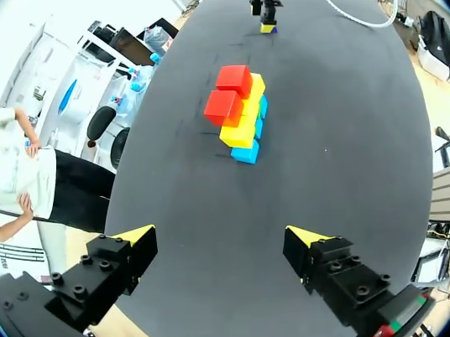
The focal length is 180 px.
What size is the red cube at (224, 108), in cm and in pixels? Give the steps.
True size ≈ 3.9 cm
Edge pixels: (205, 107), (242, 109)
Apparent size = √((242 − 205)² + (109 − 107)²) = 37 px
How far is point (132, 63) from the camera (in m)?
1.28
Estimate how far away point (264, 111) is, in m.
0.27
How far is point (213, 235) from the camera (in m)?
0.27
